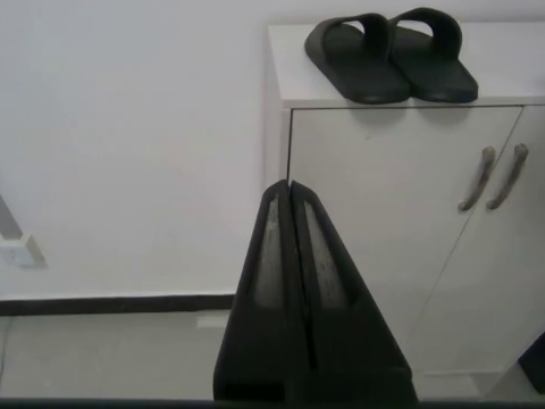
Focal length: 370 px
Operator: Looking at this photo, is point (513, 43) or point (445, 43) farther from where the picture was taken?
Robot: point (513, 43)
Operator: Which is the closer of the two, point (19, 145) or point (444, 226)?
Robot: point (444, 226)
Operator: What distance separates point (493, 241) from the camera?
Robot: 0.584 m
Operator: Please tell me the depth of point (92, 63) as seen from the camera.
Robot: 0.639 m
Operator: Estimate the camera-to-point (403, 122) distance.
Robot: 0.428 m
